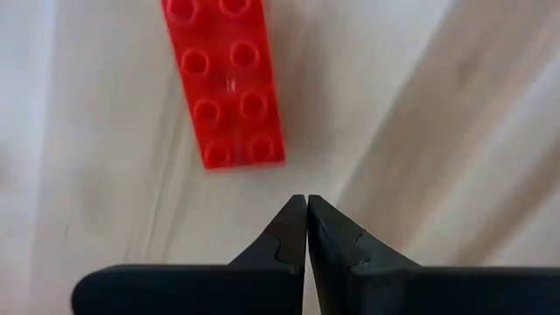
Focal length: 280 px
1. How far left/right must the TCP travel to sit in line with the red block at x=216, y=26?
The off-center distance of the red block at x=216, y=26 from the gripper centerline is 30 millimetres to the left.
